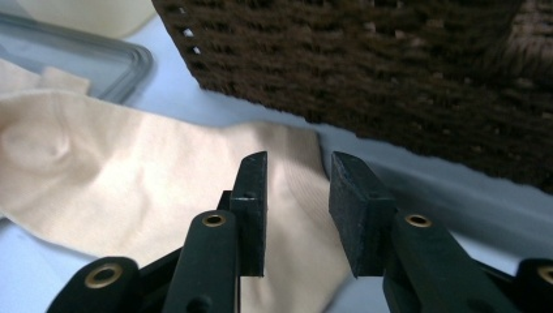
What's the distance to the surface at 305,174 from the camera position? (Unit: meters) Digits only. 0.122
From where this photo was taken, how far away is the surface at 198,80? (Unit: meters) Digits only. 0.180
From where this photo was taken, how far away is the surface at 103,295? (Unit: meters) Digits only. 0.049
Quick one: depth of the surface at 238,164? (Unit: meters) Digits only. 0.137
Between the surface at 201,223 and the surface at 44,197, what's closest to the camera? surface at 201,223
